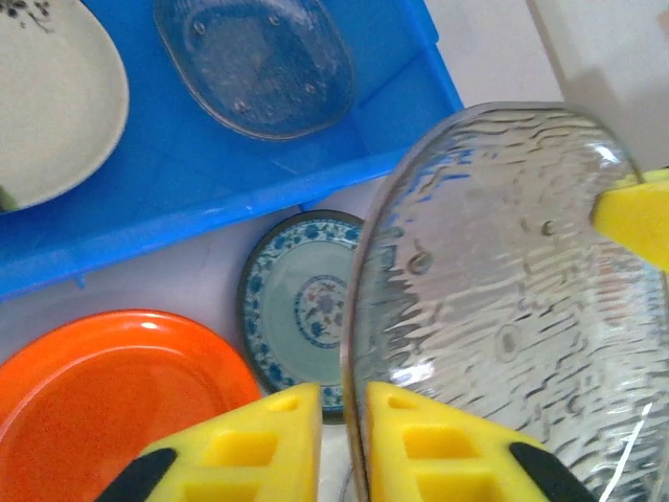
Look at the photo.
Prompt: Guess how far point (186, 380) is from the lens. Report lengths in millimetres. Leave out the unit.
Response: 242

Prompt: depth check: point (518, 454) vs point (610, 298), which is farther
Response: point (610, 298)

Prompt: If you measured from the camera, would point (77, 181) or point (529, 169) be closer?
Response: point (529, 169)

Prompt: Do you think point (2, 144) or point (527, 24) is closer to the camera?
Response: point (2, 144)

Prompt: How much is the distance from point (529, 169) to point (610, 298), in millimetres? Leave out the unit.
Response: 66

